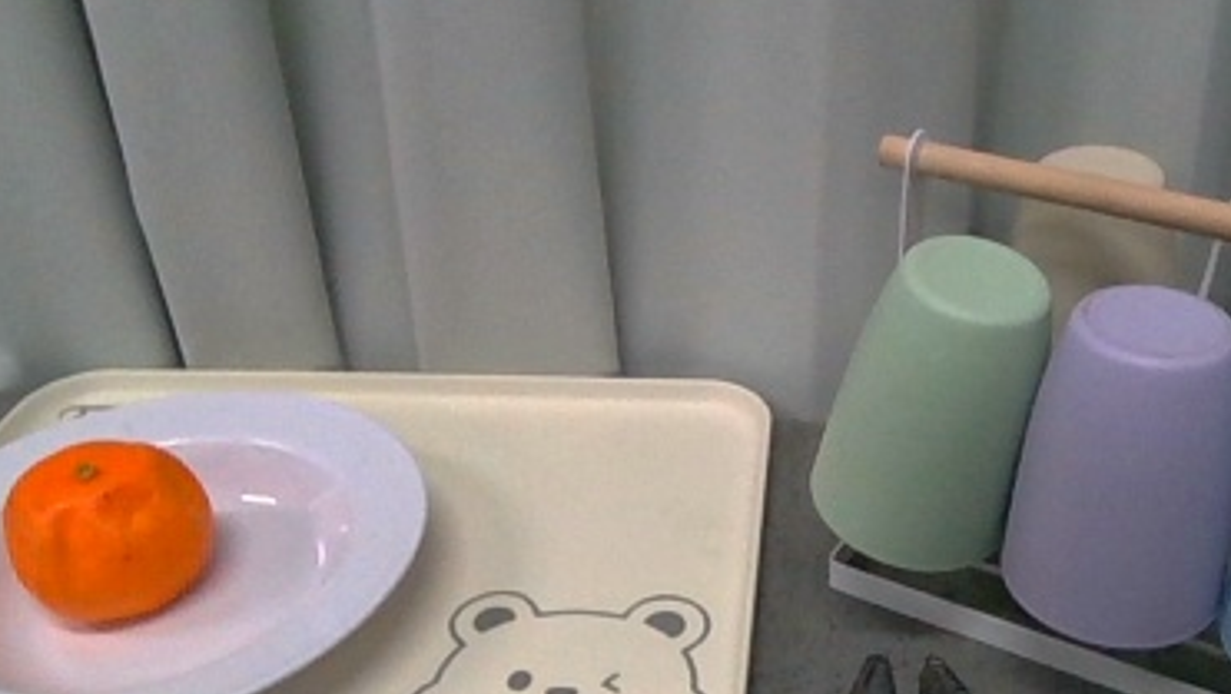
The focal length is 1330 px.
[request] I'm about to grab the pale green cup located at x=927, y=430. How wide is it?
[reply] 2.7 inches
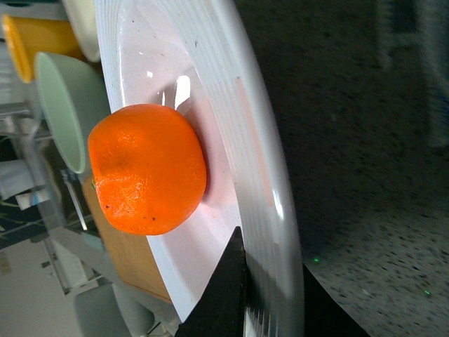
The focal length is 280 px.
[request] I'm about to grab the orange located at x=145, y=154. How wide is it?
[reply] 2.1 inches
